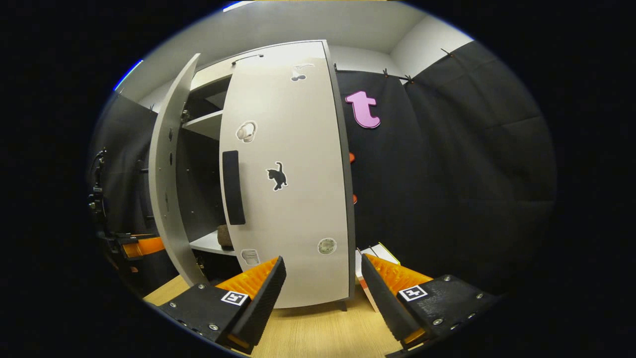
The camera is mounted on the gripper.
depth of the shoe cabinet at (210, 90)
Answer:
43.7 centimetres
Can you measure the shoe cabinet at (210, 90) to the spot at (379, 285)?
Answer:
80.4 centimetres
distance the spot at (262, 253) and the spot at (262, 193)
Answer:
16.3 centimetres
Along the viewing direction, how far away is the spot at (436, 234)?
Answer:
75.6 centimetres
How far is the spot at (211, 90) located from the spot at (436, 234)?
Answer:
148.0 centimetres
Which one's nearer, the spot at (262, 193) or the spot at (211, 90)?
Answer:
the spot at (262, 193)
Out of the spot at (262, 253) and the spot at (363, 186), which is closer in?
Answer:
the spot at (262, 253)
